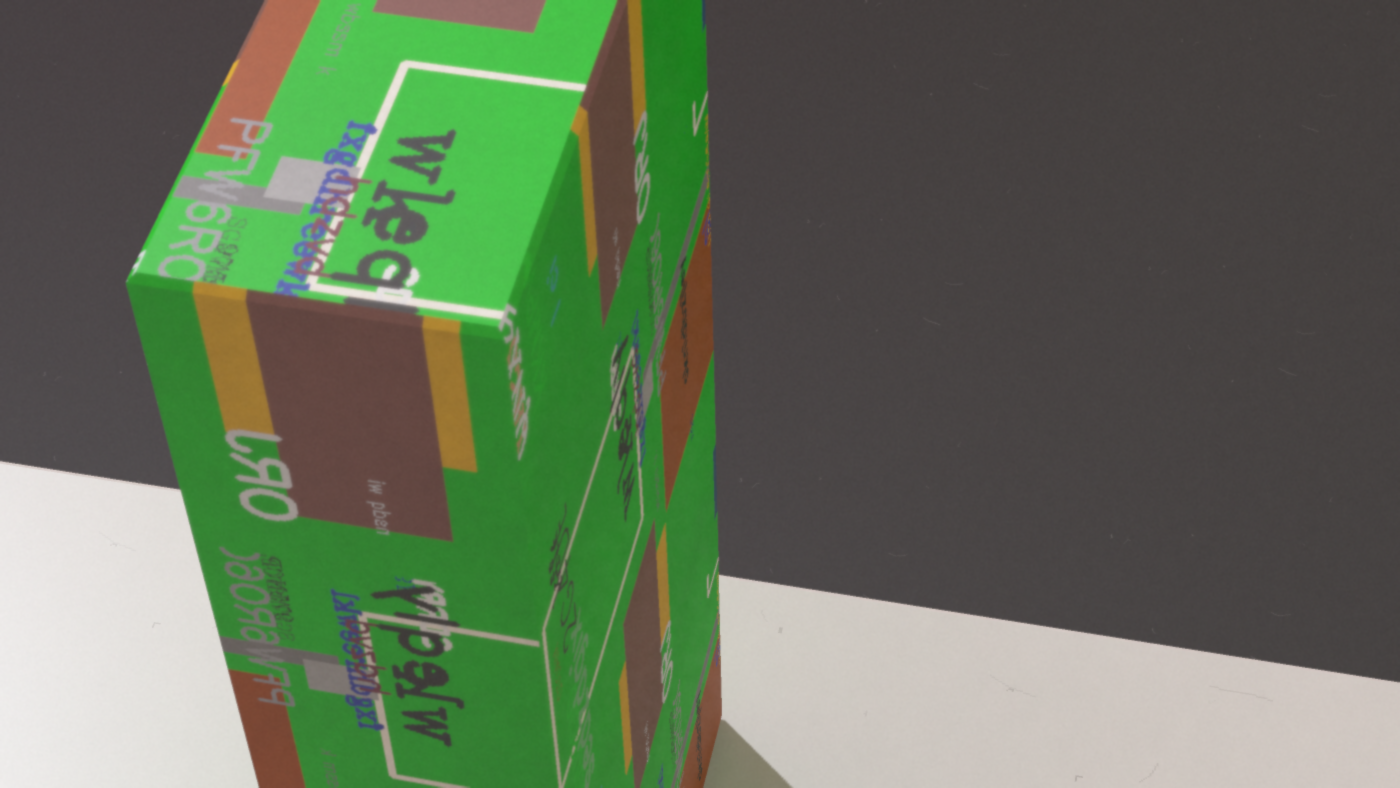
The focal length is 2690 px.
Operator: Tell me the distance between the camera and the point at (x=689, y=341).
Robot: 34.6 centimetres
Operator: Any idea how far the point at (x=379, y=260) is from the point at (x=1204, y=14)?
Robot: 138.2 centimetres
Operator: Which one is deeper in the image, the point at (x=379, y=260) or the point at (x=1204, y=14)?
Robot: the point at (x=1204, y=14)
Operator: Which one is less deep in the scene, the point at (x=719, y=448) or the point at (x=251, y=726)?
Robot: the point at (x=251, y=726)
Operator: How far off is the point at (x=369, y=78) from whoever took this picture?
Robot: 26.7 centimetres
